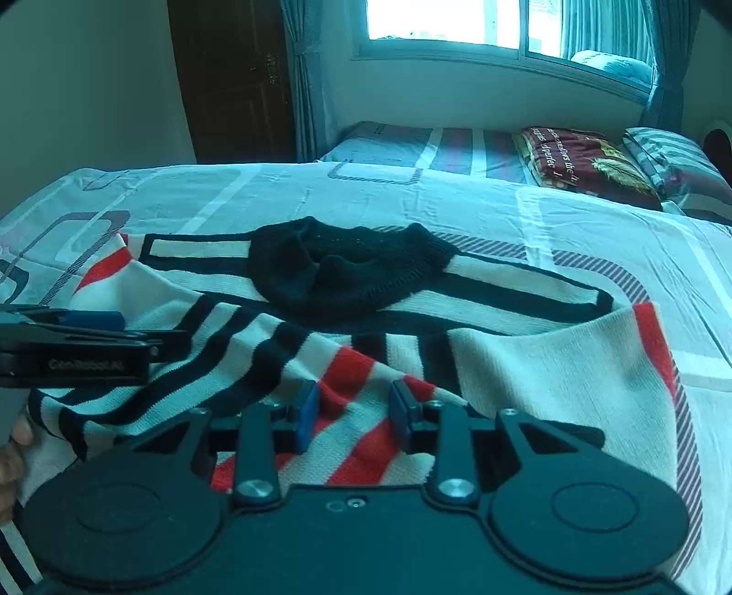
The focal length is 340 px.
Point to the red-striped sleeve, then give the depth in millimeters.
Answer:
(357,371), 168 millimeters

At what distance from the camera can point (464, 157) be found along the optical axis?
47.41 inches

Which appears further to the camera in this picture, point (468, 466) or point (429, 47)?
point (429, 47)

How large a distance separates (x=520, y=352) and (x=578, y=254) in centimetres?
15.0

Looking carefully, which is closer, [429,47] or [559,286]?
[559,286]

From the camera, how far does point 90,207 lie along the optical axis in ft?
1.401

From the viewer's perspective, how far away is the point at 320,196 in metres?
0.344

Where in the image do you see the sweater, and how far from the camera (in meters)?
[549, 366], 0.166 meters

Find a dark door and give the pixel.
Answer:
[229,78]

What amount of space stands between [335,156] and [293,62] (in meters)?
0.775

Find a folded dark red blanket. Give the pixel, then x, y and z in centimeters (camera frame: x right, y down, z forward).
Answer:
(581,156), at (80.9, -56.4, 93.6)

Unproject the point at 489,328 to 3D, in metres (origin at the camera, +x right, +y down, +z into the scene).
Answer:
(0.079, 0.010, 0.194)

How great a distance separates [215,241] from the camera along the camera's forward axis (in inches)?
11.28

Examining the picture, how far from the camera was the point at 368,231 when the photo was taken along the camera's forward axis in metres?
0.274

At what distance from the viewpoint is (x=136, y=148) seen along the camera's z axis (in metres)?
1.611

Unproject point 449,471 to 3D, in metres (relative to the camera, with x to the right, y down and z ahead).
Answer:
(0.019, 0.033, 0.062)

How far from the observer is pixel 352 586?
3.6 cm

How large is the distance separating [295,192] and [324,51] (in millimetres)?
1606

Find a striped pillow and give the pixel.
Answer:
(668, 156)

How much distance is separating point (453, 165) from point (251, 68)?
4.570 ft

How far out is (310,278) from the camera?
241 mm
